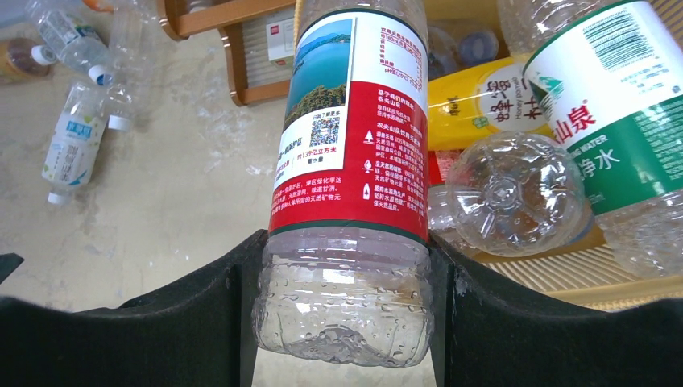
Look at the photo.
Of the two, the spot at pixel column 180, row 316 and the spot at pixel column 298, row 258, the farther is the spot at pixel column 298, row 258.
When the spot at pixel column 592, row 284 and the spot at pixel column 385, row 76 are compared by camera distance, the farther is the spot at pixel column 592, row 284.
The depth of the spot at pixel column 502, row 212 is 0.166 metres.
